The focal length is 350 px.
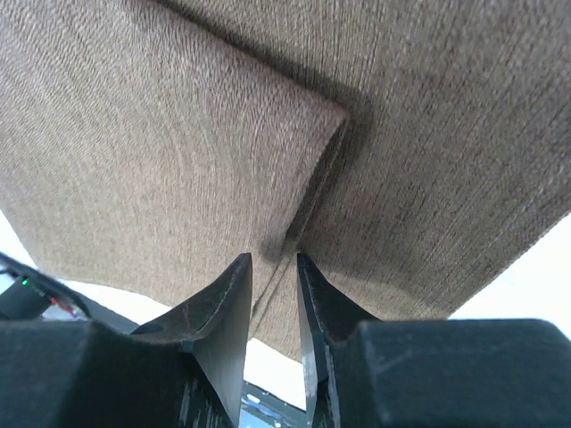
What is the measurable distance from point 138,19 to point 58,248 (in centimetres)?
21.0

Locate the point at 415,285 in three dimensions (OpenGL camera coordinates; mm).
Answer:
(48, -26, -131)

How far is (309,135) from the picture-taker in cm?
9.8

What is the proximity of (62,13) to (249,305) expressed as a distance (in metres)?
0.117

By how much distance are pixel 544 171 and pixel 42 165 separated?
9.07 inches

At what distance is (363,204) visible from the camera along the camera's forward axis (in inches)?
4.51

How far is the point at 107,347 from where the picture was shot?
0.127 feet

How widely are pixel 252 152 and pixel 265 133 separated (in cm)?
1.2

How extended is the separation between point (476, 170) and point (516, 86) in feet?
0.075

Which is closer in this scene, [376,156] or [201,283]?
[376,156]

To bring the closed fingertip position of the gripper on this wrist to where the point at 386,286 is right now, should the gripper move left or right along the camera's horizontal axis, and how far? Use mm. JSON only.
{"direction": "right", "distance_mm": 45}

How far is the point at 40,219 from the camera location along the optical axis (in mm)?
230

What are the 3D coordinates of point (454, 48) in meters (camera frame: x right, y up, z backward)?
(0.035, 0.036, -0.074)

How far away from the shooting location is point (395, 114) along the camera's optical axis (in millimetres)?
89

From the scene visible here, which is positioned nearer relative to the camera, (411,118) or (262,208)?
(411,118)

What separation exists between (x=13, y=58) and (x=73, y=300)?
461mm

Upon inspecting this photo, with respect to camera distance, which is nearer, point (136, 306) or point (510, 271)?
point (510, 271)

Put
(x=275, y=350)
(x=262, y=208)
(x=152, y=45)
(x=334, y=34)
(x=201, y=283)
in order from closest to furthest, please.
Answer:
(x=334, y=34), (x=152, y=45), (x=262, y=208), (x=201, y=283), (x=275, y=350)

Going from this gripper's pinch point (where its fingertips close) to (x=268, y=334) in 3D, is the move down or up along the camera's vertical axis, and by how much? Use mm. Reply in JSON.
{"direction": "down", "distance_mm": 60}

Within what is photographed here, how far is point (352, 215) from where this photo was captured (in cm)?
12.0

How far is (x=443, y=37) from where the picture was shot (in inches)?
2.88

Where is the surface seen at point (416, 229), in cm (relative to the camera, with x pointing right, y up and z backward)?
(4.1, -0.4, -11.2)

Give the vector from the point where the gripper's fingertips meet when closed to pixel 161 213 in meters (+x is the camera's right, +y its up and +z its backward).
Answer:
(-0.061, 0.021, -0.035)

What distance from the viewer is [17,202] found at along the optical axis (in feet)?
0.724

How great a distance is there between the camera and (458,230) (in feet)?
0.345

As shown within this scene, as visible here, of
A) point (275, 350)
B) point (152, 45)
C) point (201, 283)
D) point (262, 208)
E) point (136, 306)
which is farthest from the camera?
point (136, 306)

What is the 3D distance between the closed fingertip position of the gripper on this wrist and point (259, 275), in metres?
0.033
